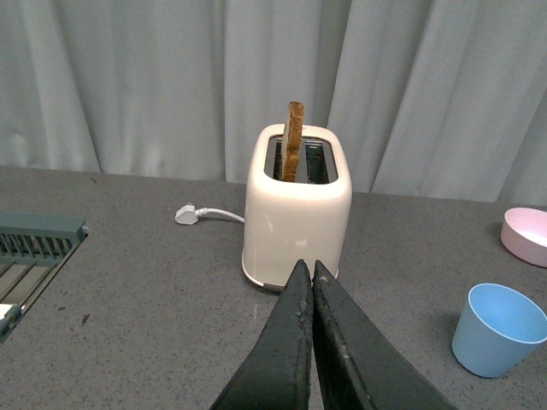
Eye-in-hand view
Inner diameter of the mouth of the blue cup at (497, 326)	3 inches
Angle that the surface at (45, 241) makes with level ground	90°
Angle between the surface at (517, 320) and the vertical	15°
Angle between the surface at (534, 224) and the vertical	40°
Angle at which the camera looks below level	32°
